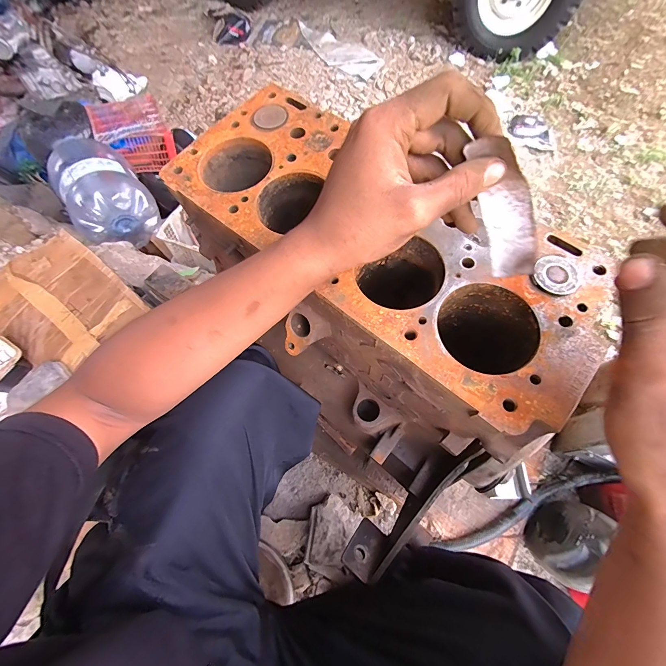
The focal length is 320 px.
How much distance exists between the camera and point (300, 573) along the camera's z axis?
62.4 cm

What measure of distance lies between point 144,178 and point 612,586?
1473mm

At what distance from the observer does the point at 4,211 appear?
913mm

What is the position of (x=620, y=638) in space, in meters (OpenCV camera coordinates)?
(0.156, 0.166, 0.172)

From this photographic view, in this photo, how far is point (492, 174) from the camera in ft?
0.63

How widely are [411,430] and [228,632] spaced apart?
0.32 meters

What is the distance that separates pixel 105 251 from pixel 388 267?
90.4cm

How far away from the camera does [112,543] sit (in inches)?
12.07

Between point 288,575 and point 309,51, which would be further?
point 309,51

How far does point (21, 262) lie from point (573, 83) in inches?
104.60

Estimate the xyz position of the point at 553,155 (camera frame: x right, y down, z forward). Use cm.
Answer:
(115.0, -92.4, 164.6)

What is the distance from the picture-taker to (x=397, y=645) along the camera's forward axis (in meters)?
0.30

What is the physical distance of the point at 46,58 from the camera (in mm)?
1091

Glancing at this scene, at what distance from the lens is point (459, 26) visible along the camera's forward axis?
6.001 feet

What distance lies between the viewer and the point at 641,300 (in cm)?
15.4

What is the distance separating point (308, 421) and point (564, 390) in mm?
256

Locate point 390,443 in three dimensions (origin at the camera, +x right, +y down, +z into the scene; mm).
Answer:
(84, 163, 465)

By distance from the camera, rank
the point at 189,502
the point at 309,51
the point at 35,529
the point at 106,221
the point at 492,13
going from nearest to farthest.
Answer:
the point at 35,529 → the point at 189,502 → the point at 106,221 → the point at 492,13 → the point at 309,51

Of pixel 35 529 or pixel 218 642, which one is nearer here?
pixel 35 529

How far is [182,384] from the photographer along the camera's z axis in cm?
26.6

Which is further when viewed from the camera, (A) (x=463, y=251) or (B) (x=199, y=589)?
(B) (x=199, y=589)

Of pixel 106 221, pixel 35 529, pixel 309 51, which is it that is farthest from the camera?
pixel 309 51

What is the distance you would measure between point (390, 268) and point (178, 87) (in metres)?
2.42
